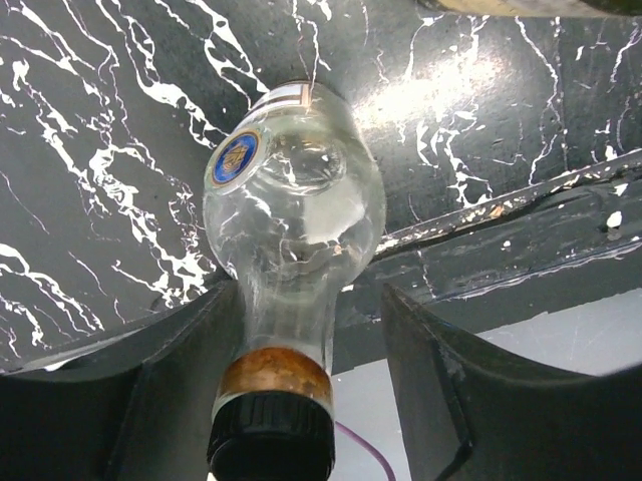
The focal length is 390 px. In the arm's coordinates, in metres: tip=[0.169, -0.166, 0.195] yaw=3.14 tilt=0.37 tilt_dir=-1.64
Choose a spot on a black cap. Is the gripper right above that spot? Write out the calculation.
Black cap: at (271, 435)
Spot straight below the gripper: (308, 291)
Gap right in the picture ≈ -0.010 m
Gap up in the picture ≈ 0.002 m
Picture right, in the arm's axes = (cos(yaw), sin(yaw)) = (cos(3.14), sin(3.14)) = (-1.000, 0.002)
Picture up, in the arm's axes = (-sin(yaw), cos(yaw)) = (-0.002, -1.000)
Move = gap right × picture right + gap up × picture up = -0.010 × (-1.000, 0.002) + 0.002 × (-0.002, -1.000) = (0.010, -0.002) m
New position = tip + move = (0.169, -0.166) + (0.010, -0.002) = (0.179, -0.168) m
Distance to move = √(0.010² + (-0.002)²) = 0.010 m
Lined up (within 0.02 m)? 0.010 < 0.02, so yes
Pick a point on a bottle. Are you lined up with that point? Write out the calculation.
Bottle: at (275, 174)
Spot straight below the gripper: (308, 291)
Gap right in the picture ≈ -0.014 m
Gap up in the picture ≈ 0.033 m
Picture right, in the arm's axes = (cos(yaw), sin(yaw)) = (cos(3.14), sin(3.14)) = (-1.000, 0.002)
Picture up, in the arm's axes = (-sin(yaw), cos(yaw)) = (-0.002, -1.000)
Move = gap right × picture right + gap up × picture up = -0.014 × (-1.000, 0.002) + 0.033 × (-0.002, -1.000) = (0.014, -0.033) m
New position = tip + move = (0.169, -0.166) + (0.014, -0.033) = (0.183, -0.199) m
Distance to move = √(0.014² + (-0.033)²) = 0.036 m
Lined up (within 0.02 m)? 0.036 ≥ 0.02, so no
